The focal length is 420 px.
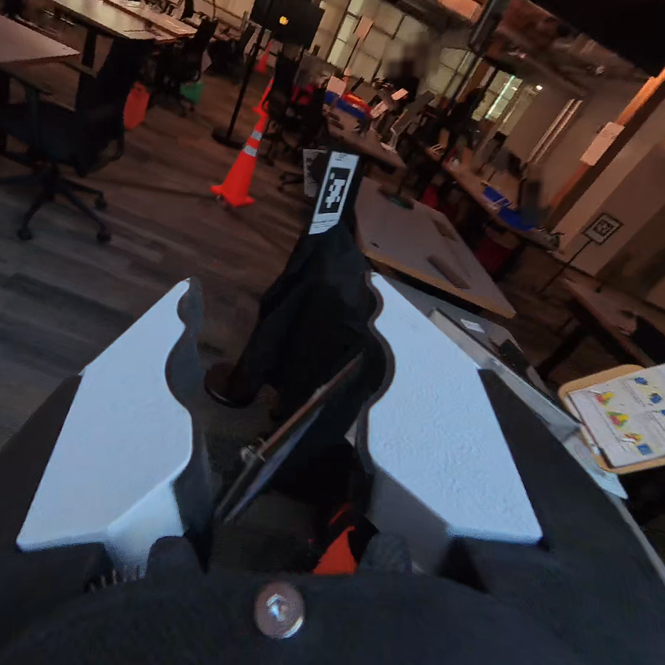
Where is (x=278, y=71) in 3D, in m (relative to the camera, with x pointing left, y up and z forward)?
(0.659, 3.008, 4.704)

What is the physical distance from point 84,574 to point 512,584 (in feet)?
0.188

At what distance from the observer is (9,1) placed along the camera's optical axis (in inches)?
170.68

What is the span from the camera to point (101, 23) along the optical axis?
9.657ft

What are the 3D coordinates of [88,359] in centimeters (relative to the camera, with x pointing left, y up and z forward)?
(99.6, -11.1, 160.7)

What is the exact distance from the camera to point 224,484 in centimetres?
150.4

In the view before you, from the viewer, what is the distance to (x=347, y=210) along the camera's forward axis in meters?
1.855

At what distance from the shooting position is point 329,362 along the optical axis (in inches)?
41.40

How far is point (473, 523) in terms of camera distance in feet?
0.221

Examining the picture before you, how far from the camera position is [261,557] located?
139.7 cm

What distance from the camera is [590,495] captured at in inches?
2.89

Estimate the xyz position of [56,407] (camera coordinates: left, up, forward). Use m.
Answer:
(0.055, -0.015, 0.078)

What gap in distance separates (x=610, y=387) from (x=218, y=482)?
128.8 cm

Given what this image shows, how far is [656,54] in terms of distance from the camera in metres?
4.361
